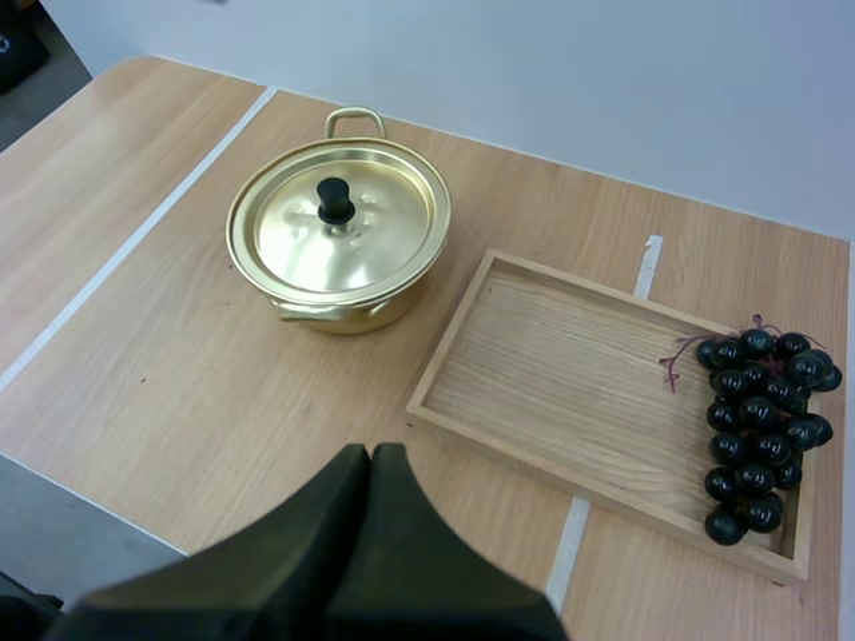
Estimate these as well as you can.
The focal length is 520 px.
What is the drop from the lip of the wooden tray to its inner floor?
16 mm
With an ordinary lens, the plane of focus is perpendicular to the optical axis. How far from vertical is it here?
58 deg
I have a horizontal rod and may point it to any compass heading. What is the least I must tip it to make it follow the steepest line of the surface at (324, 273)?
5 deg
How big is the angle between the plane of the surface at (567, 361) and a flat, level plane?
1 deg
